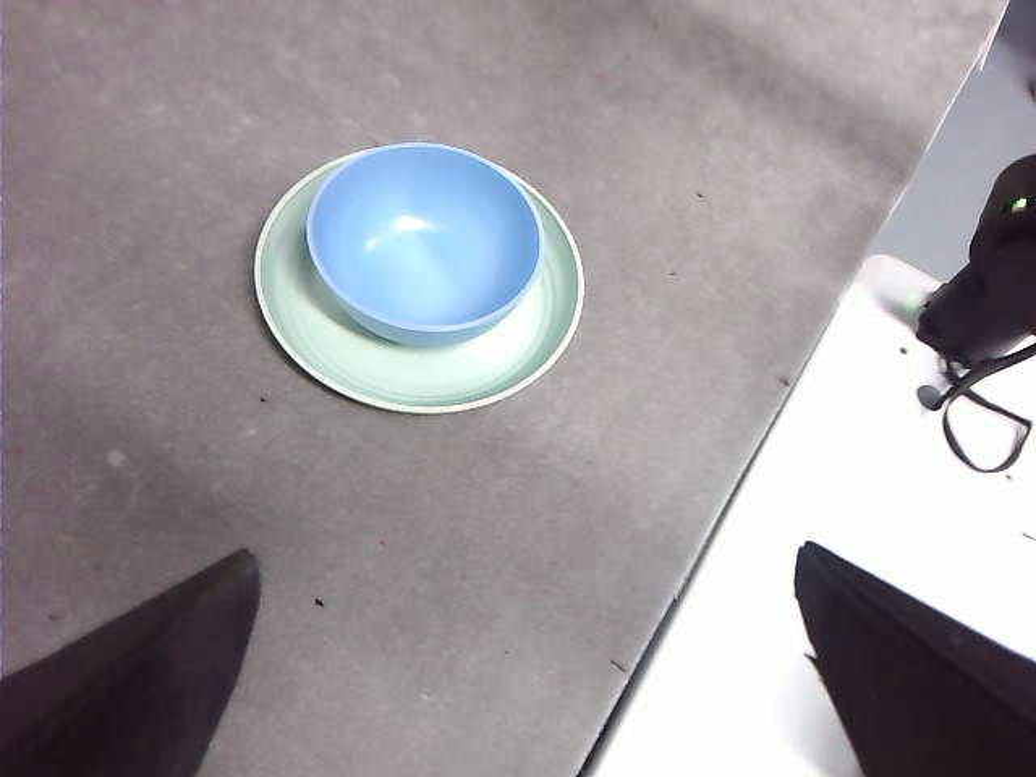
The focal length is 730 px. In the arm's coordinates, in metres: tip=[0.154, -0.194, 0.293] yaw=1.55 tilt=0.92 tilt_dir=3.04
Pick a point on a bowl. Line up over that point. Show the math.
Bowl: pixel (424, 242)
Where the gripper would land: (473, 756)
Gap right in the picture ≈ -0.044 m
Gap up in the picture ≈ 0.303 m
Picture right, in the arm's axes = (cos(yaw), sin(yaw)) = (cos(1.55), sin(1.55)) = (0.021, 1.000)
Picture up, in the arm's axes = (-sin(yaw), cos(yaw)) = (-1.000, 0.021)
Move = gap right × picture right + gap up × picture up = -0.044 × (0.021, 1.000) + 0.303 × (-1.000, 0.021) = (-0.304, -0.038) m
Target = tip + move = (0.154, -0.194) + (-0.304, -0.038) = (-0.150, -0.232) m
Distance to move = √((-0.304)² + (-0.038)²) = 0.306 m
Already lined up (within 0.02 m)? 0.306 ≥ 0.02, so no
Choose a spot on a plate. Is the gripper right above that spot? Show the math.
Plate: pixel (522, 343)
Where the gripper would land: (473, 756)
Gap right in the picture ≈ 0.021 m
Gap up in the picture ≈ 0.232 m
Picture right, in the arm's axes = (cos(yaw), sin(yaw)) = (cos(1.55), sin(1.55)) = (0.021, 1.000)
Picture up, in the arm's axes = (-sin(yaw), cos(yaw)) = (-1.000, 0.021)
Move = gap right × picture right + gap up × picture up = 0.021 × (0.021, 1.000) + 0.232 × (-1.000, 0.021) = (-0.232, 0.026) m
Target = tip + move = (0.154, -0.194) + (-0.232, 0.026) = (-0.078, -0.168) m
Distance to move = √((-0.232)² + 0.026²) = 0.233 m
Lined up (within 0.02 m)? 0.233 ≥ 0.02, so no
